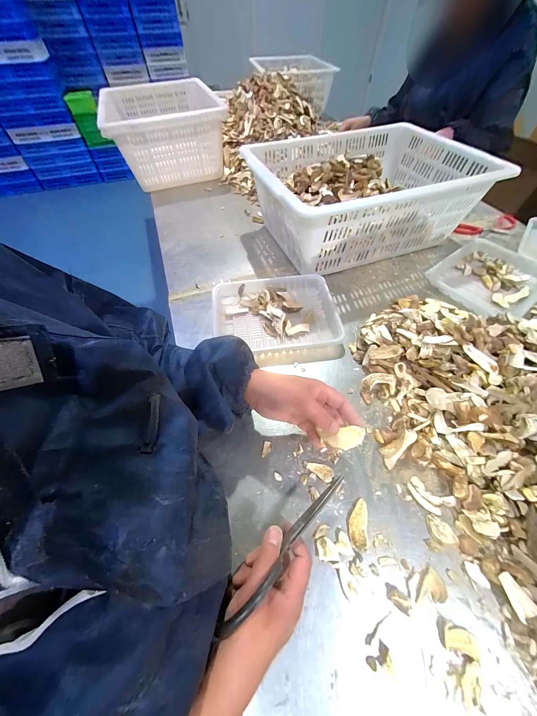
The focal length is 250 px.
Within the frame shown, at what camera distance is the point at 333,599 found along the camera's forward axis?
295 mm

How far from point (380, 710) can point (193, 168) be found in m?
1.270

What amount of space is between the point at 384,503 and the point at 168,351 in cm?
38.0

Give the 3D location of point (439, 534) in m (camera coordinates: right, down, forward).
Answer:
(0.229, 0.236, 0.330)

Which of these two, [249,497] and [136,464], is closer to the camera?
[136,464]

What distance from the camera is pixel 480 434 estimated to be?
357 millimetres

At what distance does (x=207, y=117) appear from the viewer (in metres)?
0.771

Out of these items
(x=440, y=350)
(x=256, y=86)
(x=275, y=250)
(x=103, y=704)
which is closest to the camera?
(x=103, y=704)

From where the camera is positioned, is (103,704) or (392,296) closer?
(103,704)

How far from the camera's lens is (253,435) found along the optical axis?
1.329 feet

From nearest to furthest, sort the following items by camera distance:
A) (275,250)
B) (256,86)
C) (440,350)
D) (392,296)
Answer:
(440,350) < (392,296) < (275,250) < (256,86)

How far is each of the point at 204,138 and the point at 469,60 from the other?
0.856 meters

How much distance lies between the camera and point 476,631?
0.915 feet

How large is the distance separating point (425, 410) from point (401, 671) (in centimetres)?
31.3

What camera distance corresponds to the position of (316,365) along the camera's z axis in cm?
48.4

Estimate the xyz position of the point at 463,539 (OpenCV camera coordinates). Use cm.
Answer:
(25.8, 23.9, 32.6)

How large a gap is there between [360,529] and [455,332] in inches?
13.33

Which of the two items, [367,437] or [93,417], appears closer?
[93,417]

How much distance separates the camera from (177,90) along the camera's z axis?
1.033 m

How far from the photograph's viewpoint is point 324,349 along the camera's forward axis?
50.1cm

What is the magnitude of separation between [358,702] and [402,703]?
0.149 feet

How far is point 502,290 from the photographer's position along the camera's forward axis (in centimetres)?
57.8

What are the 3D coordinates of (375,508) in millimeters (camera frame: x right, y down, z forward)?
(151, 213, 348)
